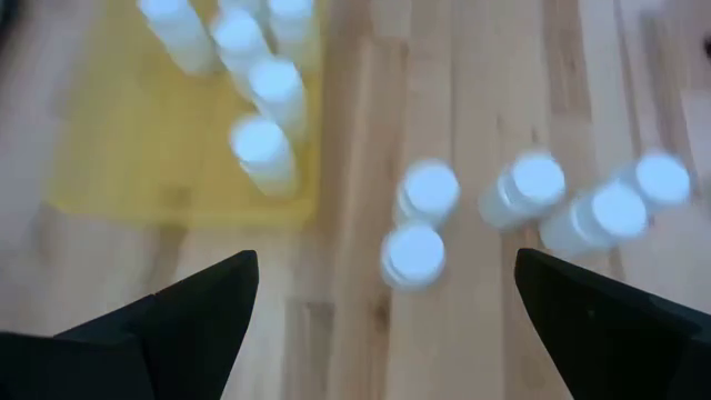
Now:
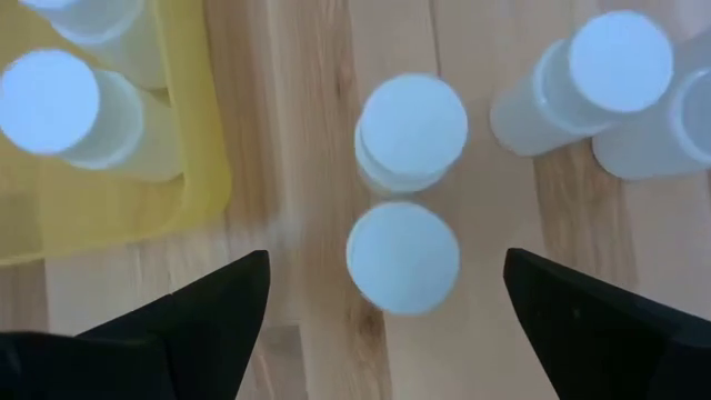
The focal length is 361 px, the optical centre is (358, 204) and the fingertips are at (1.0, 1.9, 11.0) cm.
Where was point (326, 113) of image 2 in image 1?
[379, 178]
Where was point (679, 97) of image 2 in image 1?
[574, 207]
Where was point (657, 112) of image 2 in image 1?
[565, 213]
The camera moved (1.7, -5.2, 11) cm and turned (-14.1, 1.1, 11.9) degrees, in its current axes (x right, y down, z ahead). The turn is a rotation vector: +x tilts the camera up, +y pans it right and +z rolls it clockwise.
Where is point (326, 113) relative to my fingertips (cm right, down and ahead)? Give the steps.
Same point in image 1: (379, 178)
Lens distortion: small
Corrected for the turn = (379, 178) rotated by (14.1, -1.1, -11.9) degrees = (357, 83)
Disparity in x = 357 - 326 = 31 px
Pixels from centre = 357 - 358 = -1 px
Depth = (focal length * move right - pixels from centre * move ahead) / disparity = (361 * 1.7 - (-1) * 11) / 31 = (613.7 - (-11)) / 31 = 624.7 / 31 = 20.2 cm
Right of the camera = (x - centre x) * depth / focal length = (326 - 358) * 20.2 / 361 = -1.8 cm
Down from the camera = (y - centre y) * depth / focal length = (113 - 204) * 20.2 / 361 = -5.1 cm
Offset = (right, down, depth) - fingertips = (-1.8, -5.1, 20.2) - (1.0, 1.9, 11.0) = (-2.8, -7.0, 9.2) cm
Is that point where the fingertips would close? no
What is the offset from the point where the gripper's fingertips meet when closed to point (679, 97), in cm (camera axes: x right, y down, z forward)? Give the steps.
Same point in image 1: (574, 207)
Lens distortion: small
Corrected for the turn = (574, 207) rotated by (14.1, -1.1, -11.9) degrees = (560, 71)
Disparity in x = 560 - 679 = -119 px
Pixels from centre = 560 - 358 = 202 px
Depth = (focal length * move right - pixels from centre * move ahead) / disparity = (361 * 1.7 - 202 * 11) / (-119) = (613.7 - 2222) / (-119) = -1608.3 / (-119) = 13.5 cm
Right of the camera ≈ 12.2 cm
Down from the camera ≈ -4.1 cm
Offset = (right, down, depth) - fingertips = (12.2, -4.1, 13.5) - (1.0, 1.9, 11.0) = (11.2, -6.0, 2.5) cm
Is that point where the fingertips would close? no
